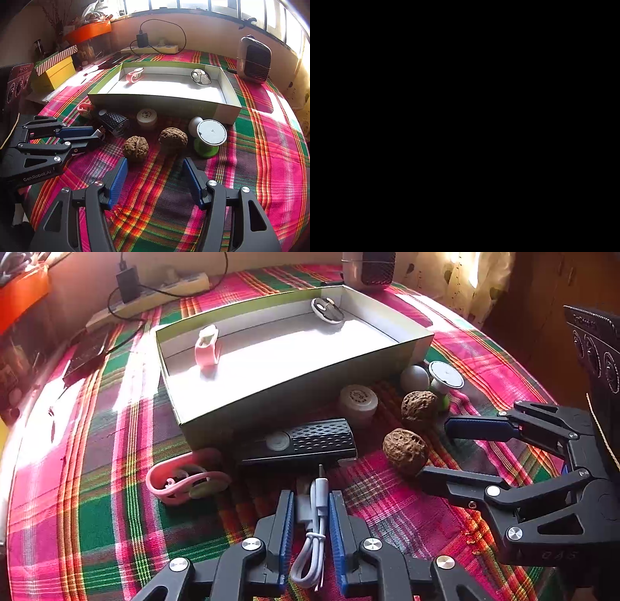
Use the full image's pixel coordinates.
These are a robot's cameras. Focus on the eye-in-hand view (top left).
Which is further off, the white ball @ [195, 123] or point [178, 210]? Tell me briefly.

That's the white ball @ [195, 123].

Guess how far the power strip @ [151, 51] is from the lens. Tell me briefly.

41.8 centimeters or so.

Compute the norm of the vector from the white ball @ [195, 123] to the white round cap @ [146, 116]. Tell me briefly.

I get 6.1 centimeters.

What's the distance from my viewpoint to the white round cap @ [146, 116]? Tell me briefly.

15.4 centimeters.

